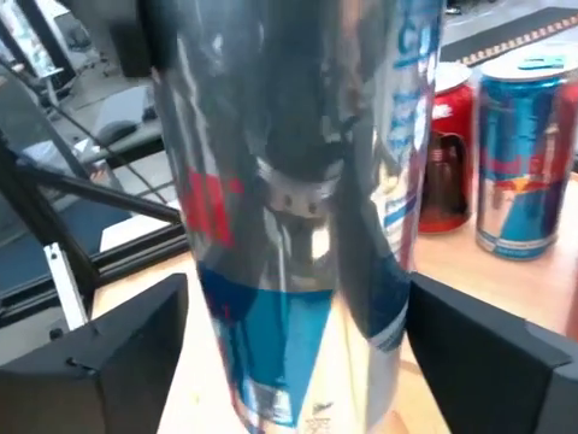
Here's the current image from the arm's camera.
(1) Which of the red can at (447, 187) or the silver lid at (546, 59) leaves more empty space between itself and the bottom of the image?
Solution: the silver lid
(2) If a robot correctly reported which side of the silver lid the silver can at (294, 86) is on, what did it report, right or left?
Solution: left
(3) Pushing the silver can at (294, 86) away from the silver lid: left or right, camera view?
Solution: left
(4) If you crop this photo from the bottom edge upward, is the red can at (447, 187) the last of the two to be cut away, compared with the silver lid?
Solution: no
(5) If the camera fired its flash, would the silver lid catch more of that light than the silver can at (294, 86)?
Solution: no
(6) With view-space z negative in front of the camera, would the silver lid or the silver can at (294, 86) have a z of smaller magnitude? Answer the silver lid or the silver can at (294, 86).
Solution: the silver can
